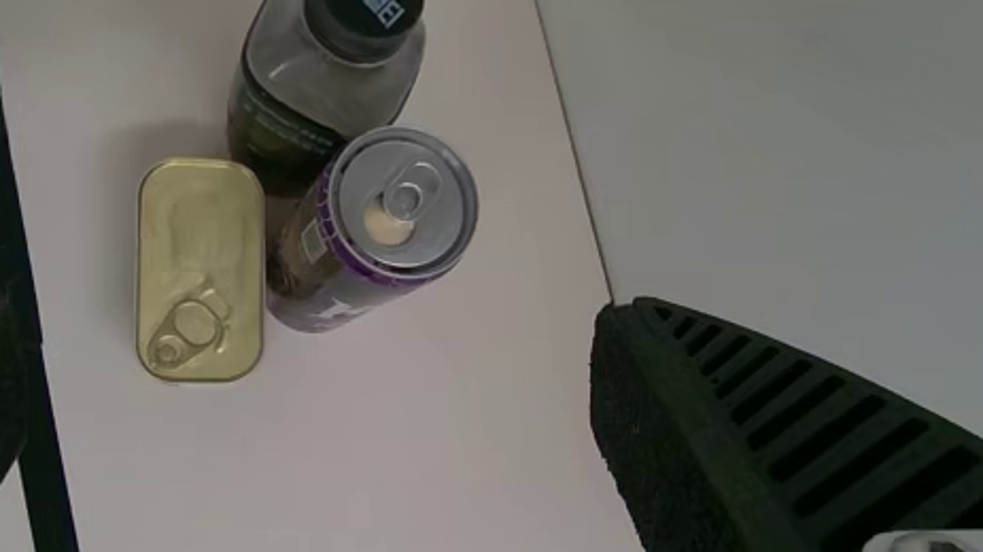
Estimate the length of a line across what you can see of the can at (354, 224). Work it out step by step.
Physical size ≈ 4.9 cm
Edges: (315, 185), (417, 287)
Size in the image = √((417 - 315)² + (287 - 185)²) = 144 px
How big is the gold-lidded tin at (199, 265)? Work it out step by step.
Physical size ≈ 9.8 cm
Edges: (199, 160), (199, 381)
Size in the image = 381 - 160 = 221 px
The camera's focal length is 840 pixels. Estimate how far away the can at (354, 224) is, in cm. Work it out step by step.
Distance from the camera = focal length · physical size / size in the image = 840 · 4.9 / 144 = 28.6 cm
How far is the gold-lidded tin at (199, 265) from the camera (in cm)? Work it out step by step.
Distance from the camera = focal length · physical size / size in the image = 840 · 9.8 / 221 = 37.2 cm
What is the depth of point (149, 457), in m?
0.391
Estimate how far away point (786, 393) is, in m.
0.087
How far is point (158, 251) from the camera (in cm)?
36.5
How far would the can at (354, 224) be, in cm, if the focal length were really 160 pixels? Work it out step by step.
Distance from the camera = focal length · physical size / size in the image = 160 · 4.9 / 144 = 5.4 cm
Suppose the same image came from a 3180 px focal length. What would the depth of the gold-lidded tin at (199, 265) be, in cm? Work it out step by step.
Distance from the camera = focal length · physical size / size in the image = 3180 · 9.8 / 221 = 141.0 cm
